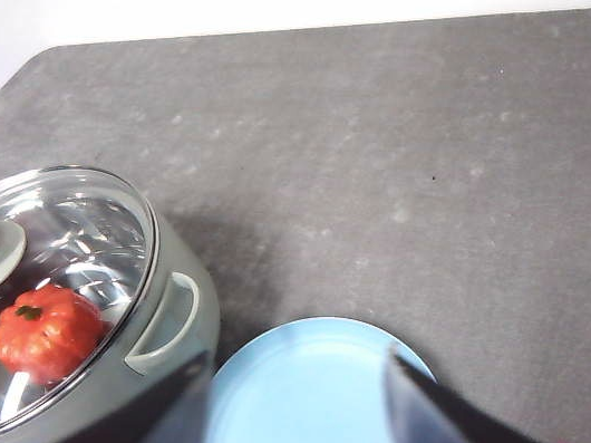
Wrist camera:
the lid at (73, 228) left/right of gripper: left
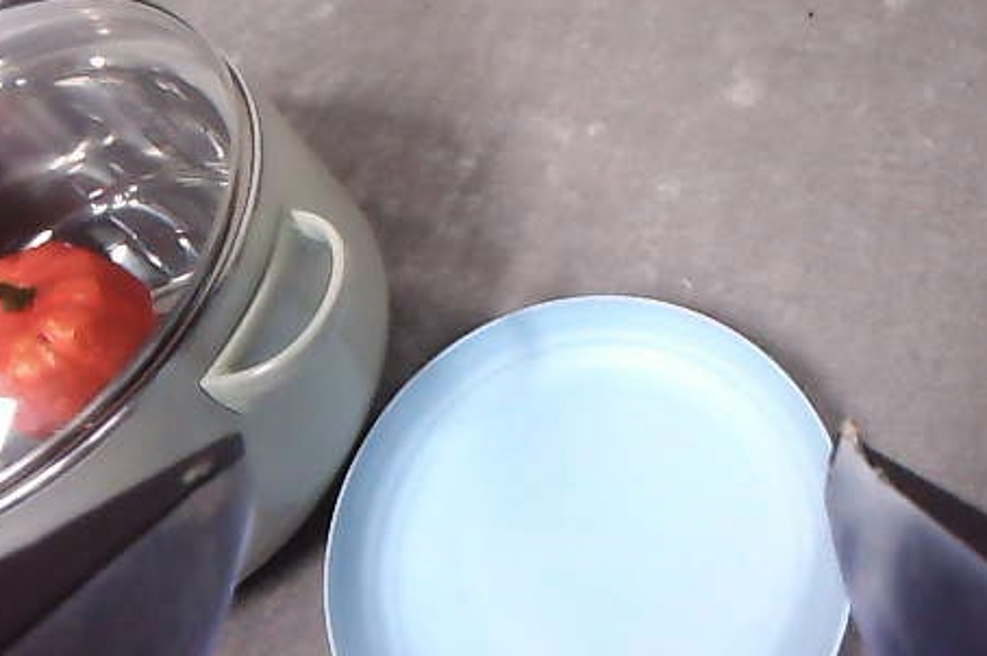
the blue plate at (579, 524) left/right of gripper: right
